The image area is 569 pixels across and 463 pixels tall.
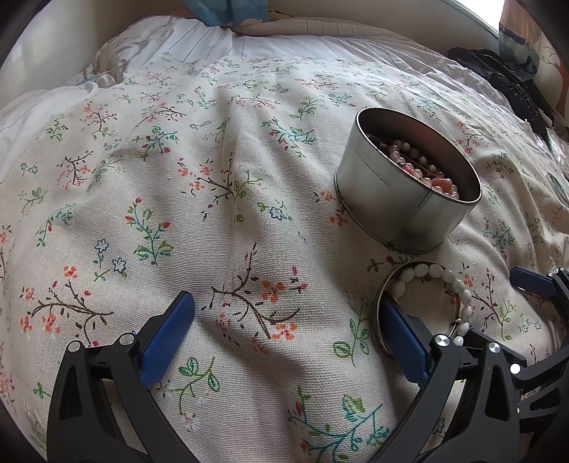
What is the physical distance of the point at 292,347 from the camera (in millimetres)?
76

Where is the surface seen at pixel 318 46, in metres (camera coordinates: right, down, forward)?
(0.101, -0.517, 0.442)

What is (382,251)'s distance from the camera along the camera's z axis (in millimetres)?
116

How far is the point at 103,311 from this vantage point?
8.0 cm

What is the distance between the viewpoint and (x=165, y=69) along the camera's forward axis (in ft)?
1.037

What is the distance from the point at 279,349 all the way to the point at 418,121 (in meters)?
0.182

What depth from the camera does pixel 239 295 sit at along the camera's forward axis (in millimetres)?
98

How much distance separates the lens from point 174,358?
0.077m

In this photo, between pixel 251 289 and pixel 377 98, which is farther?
pixel 377 98

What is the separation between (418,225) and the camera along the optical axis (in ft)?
0.335

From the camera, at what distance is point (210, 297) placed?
10.0 cm

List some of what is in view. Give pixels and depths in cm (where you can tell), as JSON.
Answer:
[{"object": "round silver tin", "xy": [398, 192], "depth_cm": 9.6}, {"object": "thin metal bangle", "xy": [376, 319]}, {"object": "white bead bracelet", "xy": [449, 275]}]

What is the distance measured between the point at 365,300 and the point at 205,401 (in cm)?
8.9

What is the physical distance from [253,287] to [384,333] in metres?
0.067

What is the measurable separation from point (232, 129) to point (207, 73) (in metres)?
0.218

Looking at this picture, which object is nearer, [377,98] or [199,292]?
[199,292]

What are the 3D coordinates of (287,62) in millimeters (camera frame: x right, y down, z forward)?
(8, -308, 312)

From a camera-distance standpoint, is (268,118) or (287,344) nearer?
(287,344)
